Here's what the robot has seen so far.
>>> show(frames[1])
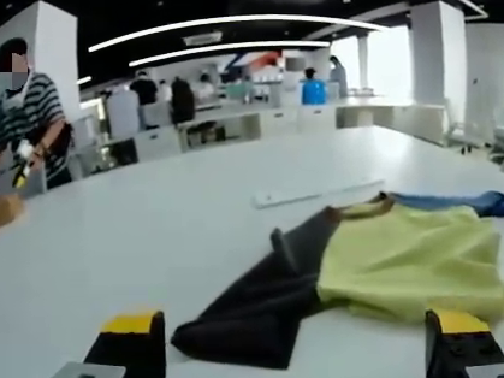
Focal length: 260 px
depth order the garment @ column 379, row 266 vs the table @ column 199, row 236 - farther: The table.
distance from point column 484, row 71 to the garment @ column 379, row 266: 472.4 centimetres.
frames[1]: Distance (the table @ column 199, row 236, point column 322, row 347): 27.7 centimetres.
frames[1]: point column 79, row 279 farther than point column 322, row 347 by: 14.7 centimetres.
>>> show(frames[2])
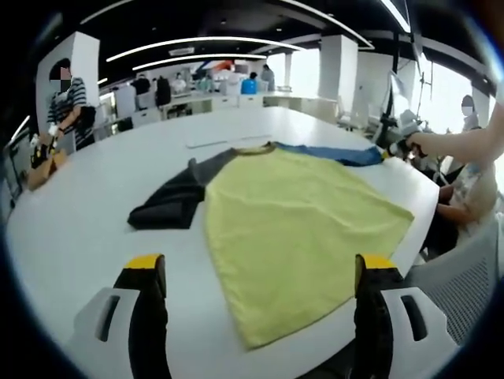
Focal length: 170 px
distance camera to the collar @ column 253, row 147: 49.0 centimetres.
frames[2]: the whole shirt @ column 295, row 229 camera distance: 24.5 centimetres.
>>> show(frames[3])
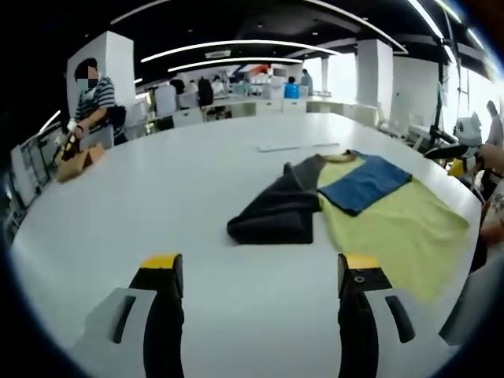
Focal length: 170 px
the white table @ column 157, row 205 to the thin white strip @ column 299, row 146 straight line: 42.7 centimetres.
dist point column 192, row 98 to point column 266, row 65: 475.9 centimetres.
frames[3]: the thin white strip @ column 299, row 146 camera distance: 50.4 centimetres.
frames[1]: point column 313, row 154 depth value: 75.2 centimetres.
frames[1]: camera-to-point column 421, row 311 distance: 19.8 centimetres.
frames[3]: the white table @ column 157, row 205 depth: 30.0 centimetres.
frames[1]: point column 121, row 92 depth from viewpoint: 197.6 centimetres.
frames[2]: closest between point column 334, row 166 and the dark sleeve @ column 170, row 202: The dark sleeve @ column 170, row 202.
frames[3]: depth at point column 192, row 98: 190.7 centimetres.
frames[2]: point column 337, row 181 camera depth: 34.7 centimetres.
